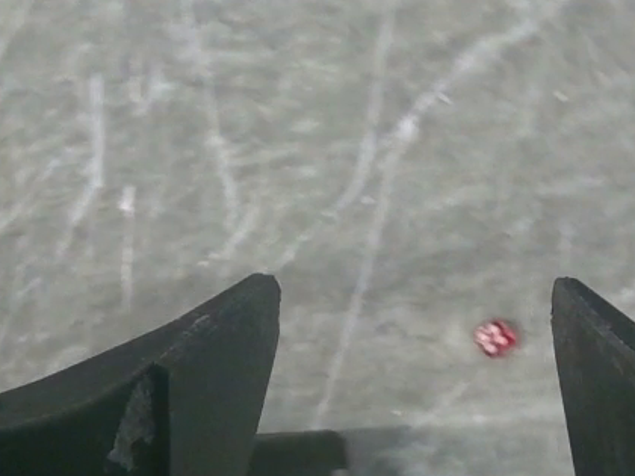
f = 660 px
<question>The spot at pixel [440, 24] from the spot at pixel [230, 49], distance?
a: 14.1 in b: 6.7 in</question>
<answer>b</answer>
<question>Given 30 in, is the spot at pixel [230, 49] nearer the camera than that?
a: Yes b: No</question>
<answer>a</answer>
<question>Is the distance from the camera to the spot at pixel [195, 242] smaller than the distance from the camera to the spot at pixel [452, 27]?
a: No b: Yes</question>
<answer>a</answer>
